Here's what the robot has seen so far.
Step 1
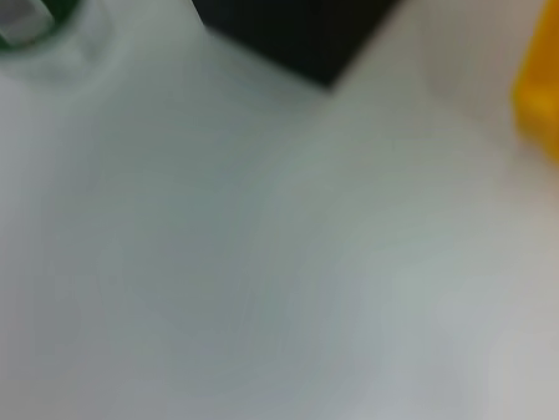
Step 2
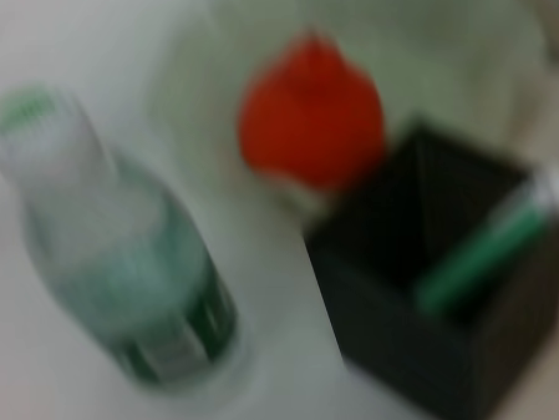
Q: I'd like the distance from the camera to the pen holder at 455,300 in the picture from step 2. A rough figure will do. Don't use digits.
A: eleven inches
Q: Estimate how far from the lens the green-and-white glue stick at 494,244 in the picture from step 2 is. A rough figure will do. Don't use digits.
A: eleven inches
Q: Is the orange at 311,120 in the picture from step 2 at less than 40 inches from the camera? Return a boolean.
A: true
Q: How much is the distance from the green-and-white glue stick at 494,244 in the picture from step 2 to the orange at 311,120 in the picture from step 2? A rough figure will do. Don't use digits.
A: five inches
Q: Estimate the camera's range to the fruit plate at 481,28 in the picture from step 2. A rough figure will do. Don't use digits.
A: sixteen inches
